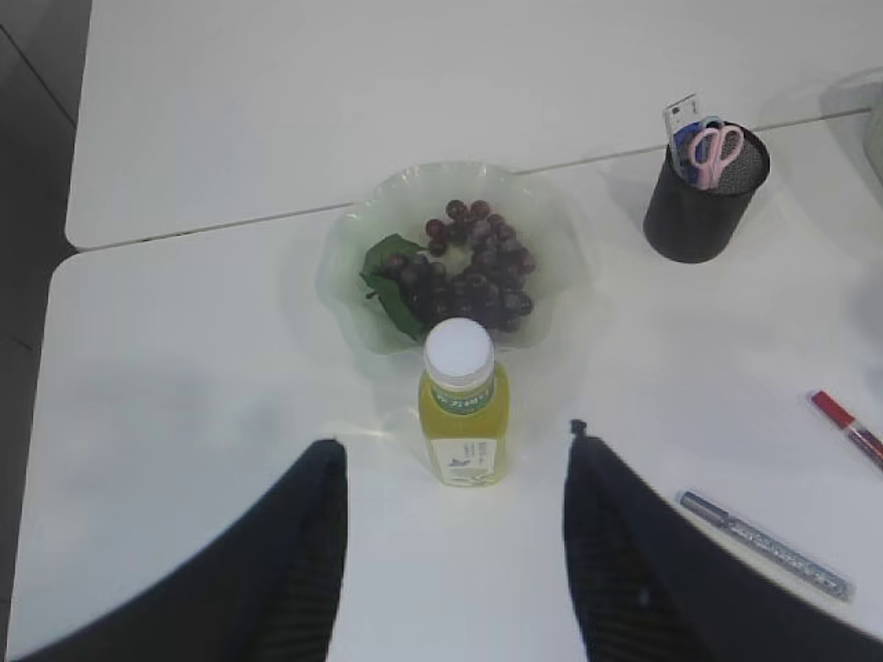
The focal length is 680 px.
From the fingertips, the distance to the bottle at (464,424) comes to 12 in.
